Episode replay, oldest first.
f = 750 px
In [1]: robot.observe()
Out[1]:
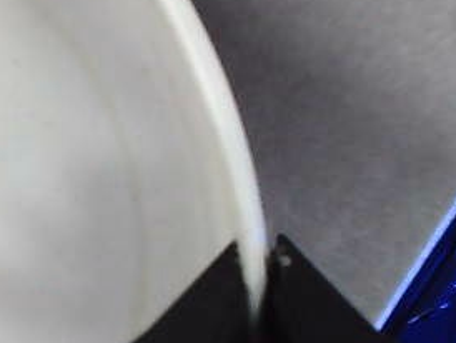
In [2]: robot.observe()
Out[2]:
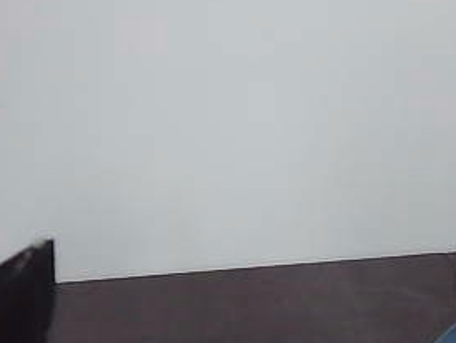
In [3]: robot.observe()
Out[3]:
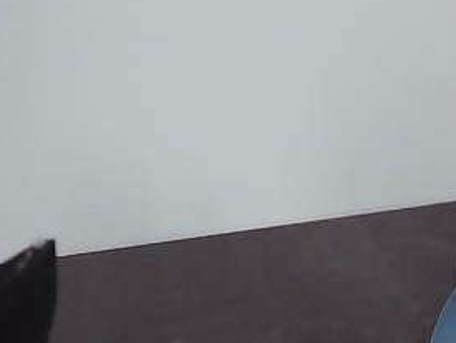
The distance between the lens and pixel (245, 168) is 93.6 centimetres.
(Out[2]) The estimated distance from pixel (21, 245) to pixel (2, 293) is 82.6 centimetres.
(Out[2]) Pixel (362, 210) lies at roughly 97.8 centimetres from the camera.
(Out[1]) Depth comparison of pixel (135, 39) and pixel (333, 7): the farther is pixel (333, 7).
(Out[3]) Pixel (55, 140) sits 87.7 centimetres from the camera.
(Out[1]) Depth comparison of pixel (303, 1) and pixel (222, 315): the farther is pixel (303, 1).
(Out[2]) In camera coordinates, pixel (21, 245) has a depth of 90.5 centimetres.
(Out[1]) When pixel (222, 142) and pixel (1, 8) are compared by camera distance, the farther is pixel (1, 8).
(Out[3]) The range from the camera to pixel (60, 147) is 88.0 centimetres.
